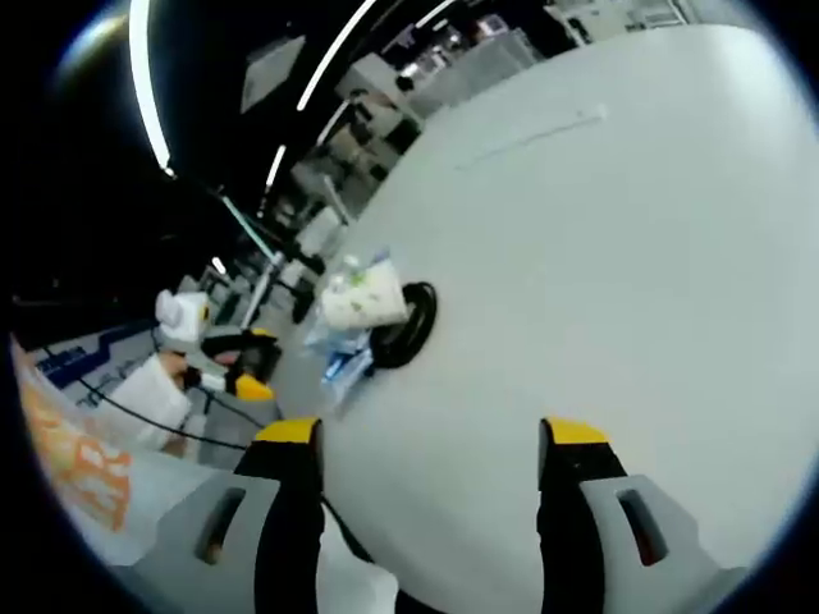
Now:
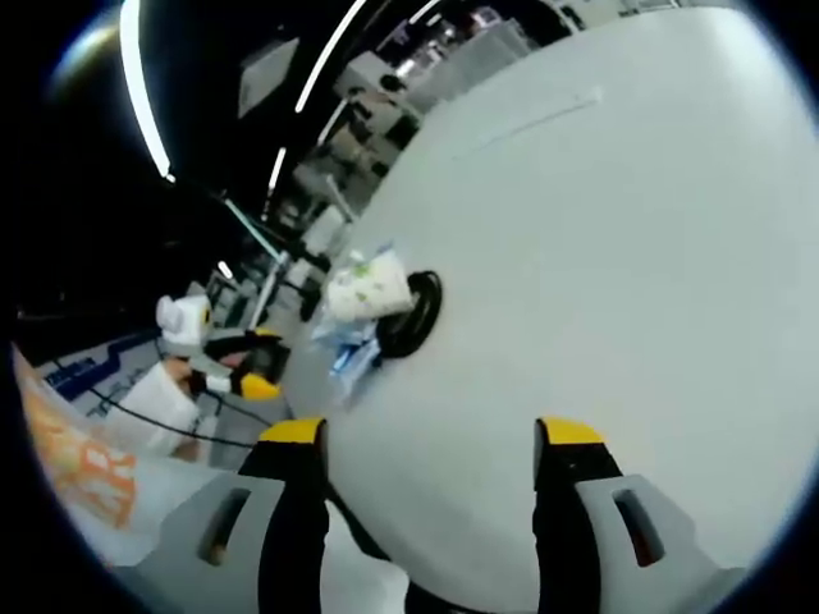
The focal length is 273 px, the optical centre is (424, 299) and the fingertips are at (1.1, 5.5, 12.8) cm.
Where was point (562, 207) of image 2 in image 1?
[562, 224]
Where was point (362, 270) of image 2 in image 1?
[358, 279]
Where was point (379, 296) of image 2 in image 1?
[374, 306]
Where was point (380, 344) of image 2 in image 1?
[373, 354]
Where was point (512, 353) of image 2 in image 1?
[507, 367]
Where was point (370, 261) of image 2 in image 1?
[366, 270]
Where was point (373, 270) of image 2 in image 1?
[368, 280]
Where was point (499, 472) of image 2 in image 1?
[497, 481]
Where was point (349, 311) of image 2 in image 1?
[344, 319]
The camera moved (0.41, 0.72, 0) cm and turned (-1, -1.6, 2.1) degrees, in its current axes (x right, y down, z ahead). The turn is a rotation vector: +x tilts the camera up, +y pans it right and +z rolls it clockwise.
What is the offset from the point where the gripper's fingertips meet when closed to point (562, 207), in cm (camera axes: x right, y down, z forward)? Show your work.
In image 1: (562, 224)
Lens distortion: too large to triangulate
Depth by eye ~ 22.0 cm
Right of the camera ~ 12.8 cm
Down from the camera ~ -8.5 cm
From the fingertips = (right, down, depth) - fingertips = (12.8, -8.5, 22.0) - (1.1, 5.5, 12.8) = (11.7, -14.0, 9.2) cm
Between the fingers? no
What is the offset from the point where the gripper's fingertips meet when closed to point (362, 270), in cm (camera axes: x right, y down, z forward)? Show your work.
In image 1: (358, 279)
Lens distortion: small
With the camera's turn undone = (358, 279) rotated by (1, 1.6, -2.1) degrees = (365, 277)
Disparity in y = 277 - 270 = 7 px, too small to triangulate
Depth by eye ~ 28.2 cm
Right of the camera = (x - centre x) * depth / focal length = (362 - 424) * 28.2 / 273 = -6.4 cm
Down from the camera = (y - centre y) * depth / focal length = (270 - 299) * 28.2 / 273 = -3.0 cm
From the fingertips = (right, down, depth) - fingertips = (-6.4, -3.0, 28.2) - (1.1, 5.5, 12.8) = (-7.5, -8.5, 15.4) cm
Between the fingers? no
